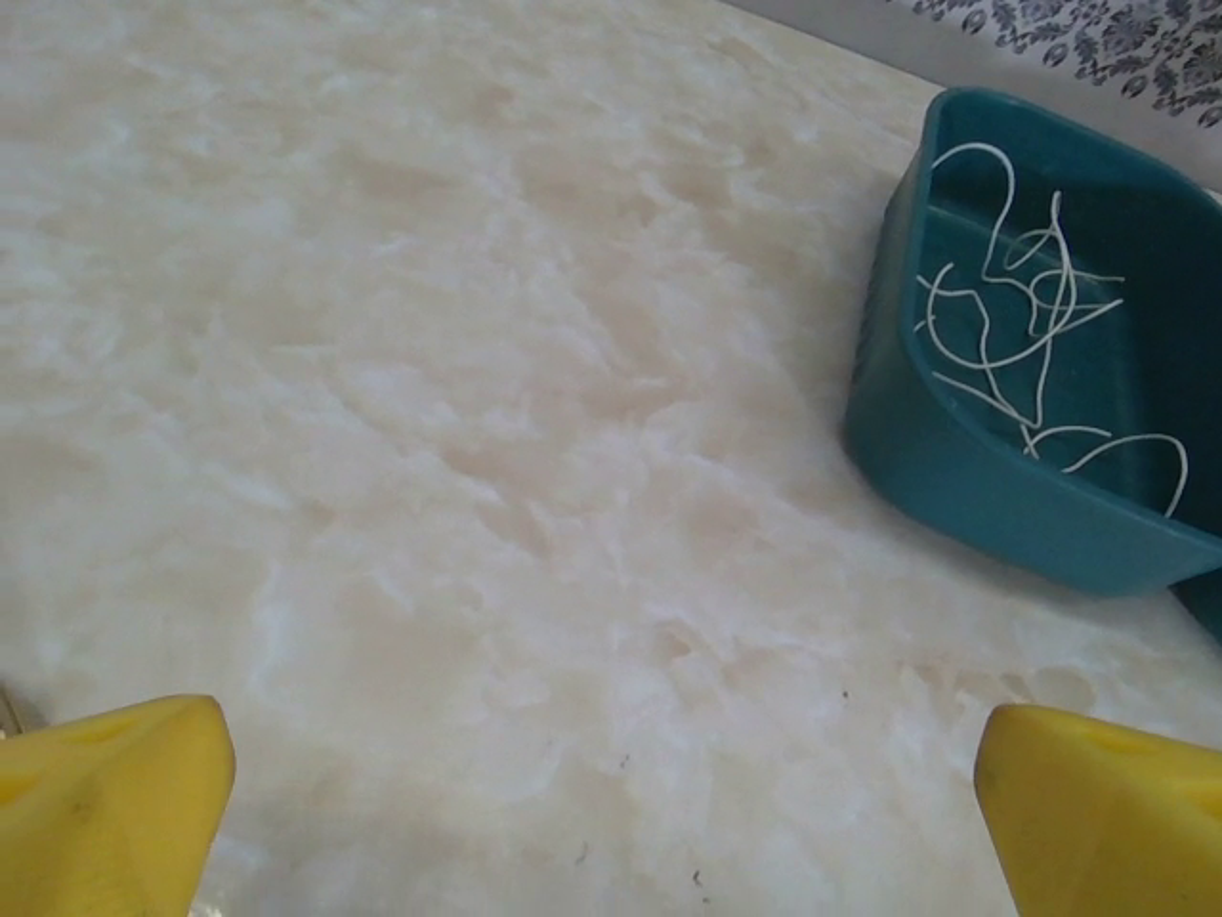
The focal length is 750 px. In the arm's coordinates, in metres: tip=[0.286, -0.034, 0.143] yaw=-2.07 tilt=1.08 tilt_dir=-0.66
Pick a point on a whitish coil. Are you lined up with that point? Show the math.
Whitish coil: pixel (1033, 325)
Spot straight below the gripper: (458, 860)
Error right in the image ≈ 0.264 m
Error up in the image ≈ 0.253 m
Image right, in the arm's axes = (cos(yaw), sin(yaw)) = (cos(-2.07), sin(-2.07)) = (-0.479, -0.878)
Image up, in the arm's axes = (-sin(yaw), cos(yaw)) = (0.878, -0.479)
Move = error right × image right + error up × image up = 0.264 × (-0.479, -0.878) + 0.253 × (0.878, -0.479) = (0.096, -0.353) m
New position = tip + move = (0.286, -0.034) + (0.096, -0.353) = (0.382, -0.387) m
Length of the move = √(0.096² + (-0.353)²) = 0.366 m
Lined up (within 0.02 m)? 0.366 ≥ 0.02, so no
